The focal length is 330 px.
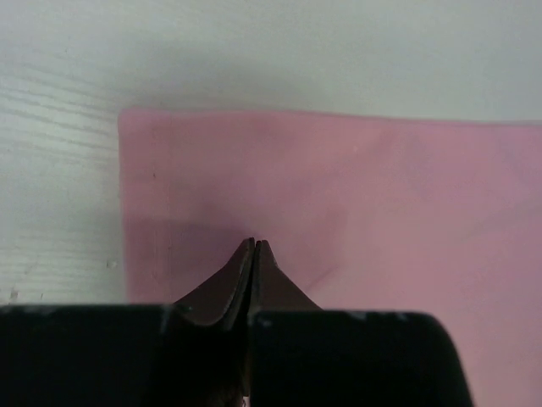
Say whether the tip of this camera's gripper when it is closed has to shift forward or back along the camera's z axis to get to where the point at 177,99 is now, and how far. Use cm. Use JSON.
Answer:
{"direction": "back", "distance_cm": 1.8}

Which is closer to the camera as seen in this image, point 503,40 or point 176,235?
point 176,235

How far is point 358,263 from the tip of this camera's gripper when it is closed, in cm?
6.1

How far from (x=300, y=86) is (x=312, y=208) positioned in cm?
5.6

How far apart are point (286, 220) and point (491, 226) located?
0.139 metres

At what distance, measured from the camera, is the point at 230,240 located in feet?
0.498

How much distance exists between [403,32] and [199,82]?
100 mm

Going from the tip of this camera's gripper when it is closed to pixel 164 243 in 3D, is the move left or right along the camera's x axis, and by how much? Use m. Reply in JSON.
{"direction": "left", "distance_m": 0.040}

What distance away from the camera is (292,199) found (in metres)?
0.156

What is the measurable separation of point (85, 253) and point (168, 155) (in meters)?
0.052

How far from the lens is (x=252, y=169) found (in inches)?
5.76

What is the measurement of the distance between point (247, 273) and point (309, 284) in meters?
0.075

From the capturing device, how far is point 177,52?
5.03 inches

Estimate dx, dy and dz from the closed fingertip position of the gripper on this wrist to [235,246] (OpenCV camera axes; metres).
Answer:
(-0.010, 0.001, 0.004)

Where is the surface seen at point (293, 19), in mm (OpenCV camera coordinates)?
(10, -79, 138)

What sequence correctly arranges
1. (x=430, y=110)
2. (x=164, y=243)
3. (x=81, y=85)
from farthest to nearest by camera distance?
(x=430, y=110)
(x=164, y=243)
(x=81, y=85)

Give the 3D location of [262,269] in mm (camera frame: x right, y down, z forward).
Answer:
(-2, 19, 104)

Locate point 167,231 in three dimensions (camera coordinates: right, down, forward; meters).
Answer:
(-0.043, 0.010, 0.141)

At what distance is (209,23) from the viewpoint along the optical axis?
0.129m

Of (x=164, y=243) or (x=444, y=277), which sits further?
(x=444, y=277)

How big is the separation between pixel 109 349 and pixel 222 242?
12.0cm

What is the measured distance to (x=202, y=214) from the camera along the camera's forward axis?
14.4cm

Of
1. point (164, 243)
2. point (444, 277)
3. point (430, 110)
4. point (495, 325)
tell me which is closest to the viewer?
point (164, 243)

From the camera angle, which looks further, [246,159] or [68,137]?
[246,159]

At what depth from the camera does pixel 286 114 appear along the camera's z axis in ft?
0.483

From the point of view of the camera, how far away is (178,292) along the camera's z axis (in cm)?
15.0

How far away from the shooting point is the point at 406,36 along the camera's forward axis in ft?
0.515
